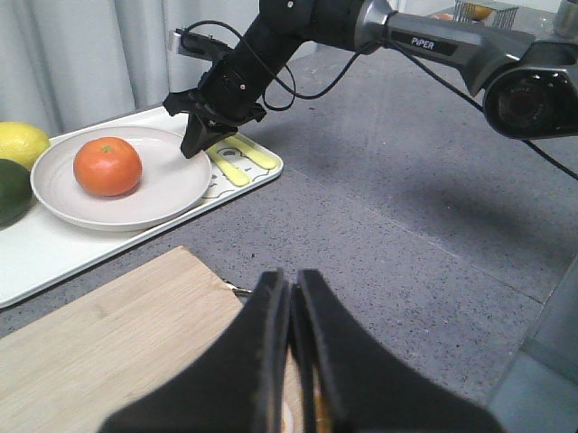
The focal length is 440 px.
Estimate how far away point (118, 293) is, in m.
0.40
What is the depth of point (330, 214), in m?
0.52
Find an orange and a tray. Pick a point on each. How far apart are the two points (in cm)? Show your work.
Orange: pixel (107, 162), depth ≈ 49.1 cm
Tray: pixel (45, 250), depth ≈ 45.3 cm
Offset in the image plane ≈ 10.3 cm
Depth offset = 49.1 - 45.3 = 3.8 cm
Distance = √(offset in the image plane² + depth offset²) = √(10.3² + 3.8²) = 11.0 cm
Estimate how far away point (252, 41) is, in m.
0.48
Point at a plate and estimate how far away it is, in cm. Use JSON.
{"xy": [175, 180], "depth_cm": 56.6}
